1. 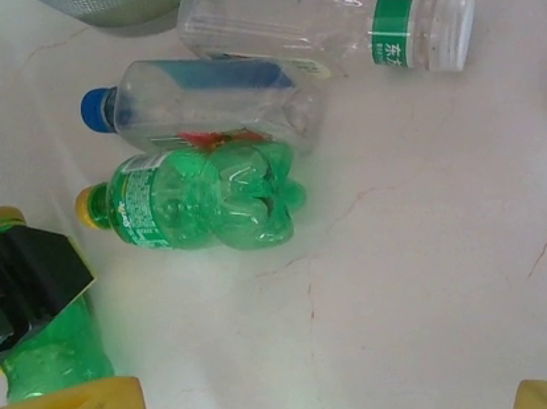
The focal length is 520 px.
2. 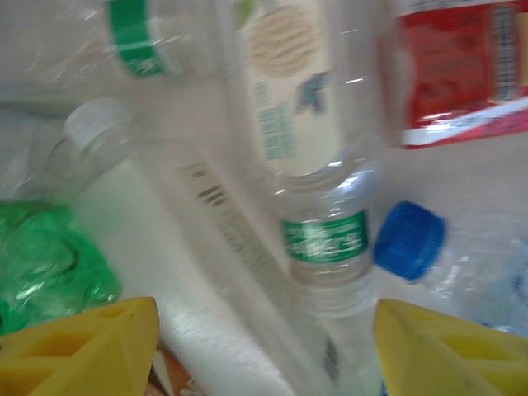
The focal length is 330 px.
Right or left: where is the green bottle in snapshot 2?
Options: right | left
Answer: left
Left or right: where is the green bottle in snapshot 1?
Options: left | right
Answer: left
